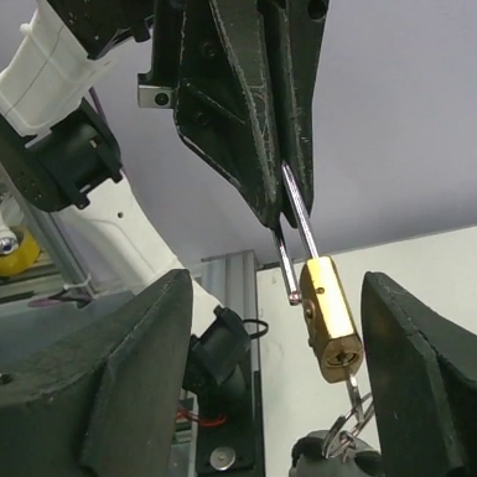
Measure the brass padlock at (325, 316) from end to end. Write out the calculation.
Actual size ~ 3.3 cm
Edge pixels: (306, 262), (348, 377)
Size in the image = sqrt((348 - 306)**2 + (377 - 262)**2) = 122 px
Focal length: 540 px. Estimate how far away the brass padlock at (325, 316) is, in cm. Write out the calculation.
Distance from the camera = focal length * actual size / size in the image = 540 * 3.3 / 122 = 14.6 cm
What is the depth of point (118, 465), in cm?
7.7
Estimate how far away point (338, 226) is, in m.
0.906
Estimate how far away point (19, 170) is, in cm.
49.8
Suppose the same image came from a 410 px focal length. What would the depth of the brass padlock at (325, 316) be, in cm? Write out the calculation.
Distance from the camera = focal length * actual size / size in the image = 410 * 3.3 / 122 = 11.1 cm
